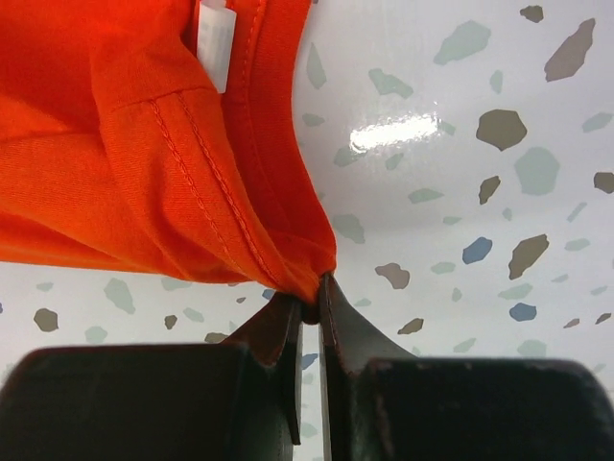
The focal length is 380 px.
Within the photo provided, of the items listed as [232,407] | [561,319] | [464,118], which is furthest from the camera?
[561,319]

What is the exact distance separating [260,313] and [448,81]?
4.39 inches

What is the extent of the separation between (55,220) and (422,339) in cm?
18.3

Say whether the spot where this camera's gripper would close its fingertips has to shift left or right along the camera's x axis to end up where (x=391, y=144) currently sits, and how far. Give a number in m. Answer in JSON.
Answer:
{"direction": "right", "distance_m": 0.033}

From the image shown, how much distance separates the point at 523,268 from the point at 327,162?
112 mm

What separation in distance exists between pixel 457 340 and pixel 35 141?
0.216 metres

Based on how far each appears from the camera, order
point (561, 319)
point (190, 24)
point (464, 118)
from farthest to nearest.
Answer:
point (561, 319), point (464, 118), point (190, 24)

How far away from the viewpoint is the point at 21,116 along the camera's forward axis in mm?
137

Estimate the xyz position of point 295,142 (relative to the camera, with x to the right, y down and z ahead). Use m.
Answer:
(-0.007, -0.037, 0.150)

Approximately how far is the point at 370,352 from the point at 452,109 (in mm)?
113

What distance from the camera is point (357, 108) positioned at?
0.482 feet

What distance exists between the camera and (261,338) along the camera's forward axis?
83 millimetres

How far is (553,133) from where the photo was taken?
0.504 ft

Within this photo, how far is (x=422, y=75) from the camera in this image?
142 millimetres

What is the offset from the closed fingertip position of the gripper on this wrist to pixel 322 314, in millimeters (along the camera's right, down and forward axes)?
(4, 3, -49)

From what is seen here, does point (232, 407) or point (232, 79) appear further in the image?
point (232, 79)

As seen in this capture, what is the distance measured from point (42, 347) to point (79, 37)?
166 millimetres

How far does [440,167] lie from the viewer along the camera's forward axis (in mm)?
160

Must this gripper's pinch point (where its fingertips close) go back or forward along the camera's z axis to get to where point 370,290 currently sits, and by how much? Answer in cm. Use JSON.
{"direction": "forward", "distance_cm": 4.0}

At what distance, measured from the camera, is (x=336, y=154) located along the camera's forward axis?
15.5cm

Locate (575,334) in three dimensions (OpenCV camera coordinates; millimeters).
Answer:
(146, 55, 208)

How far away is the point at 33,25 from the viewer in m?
0.128

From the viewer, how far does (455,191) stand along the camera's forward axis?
0.541 ft

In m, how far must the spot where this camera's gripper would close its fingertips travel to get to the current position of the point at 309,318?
0.023

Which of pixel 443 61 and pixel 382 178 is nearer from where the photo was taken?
pixel 443 61

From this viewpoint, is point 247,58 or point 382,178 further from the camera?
point 382,178

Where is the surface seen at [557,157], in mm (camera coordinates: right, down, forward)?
(103, -34, 159)
